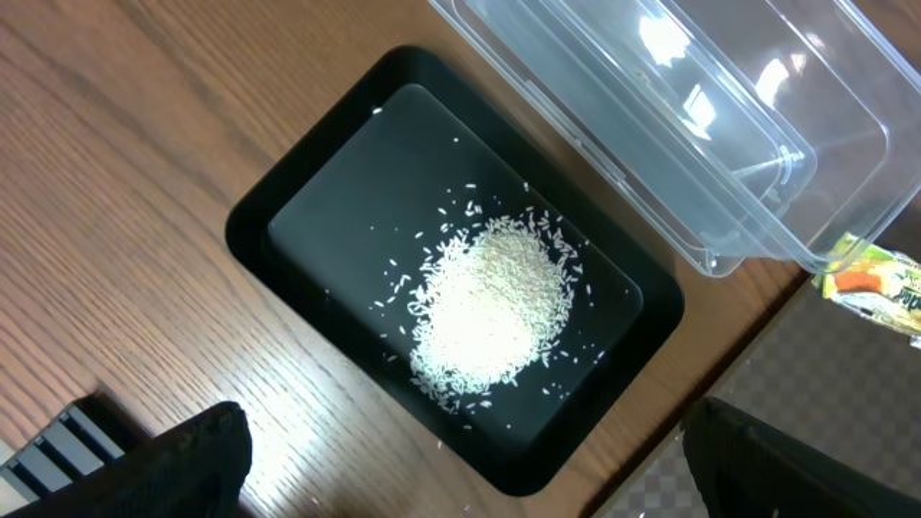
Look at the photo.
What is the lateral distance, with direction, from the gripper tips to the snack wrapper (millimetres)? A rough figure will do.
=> right 319
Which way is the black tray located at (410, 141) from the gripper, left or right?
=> left
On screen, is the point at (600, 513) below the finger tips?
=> yes
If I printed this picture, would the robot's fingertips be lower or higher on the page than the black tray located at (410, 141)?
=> lower
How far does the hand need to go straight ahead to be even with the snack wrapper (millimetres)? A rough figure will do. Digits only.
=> 243
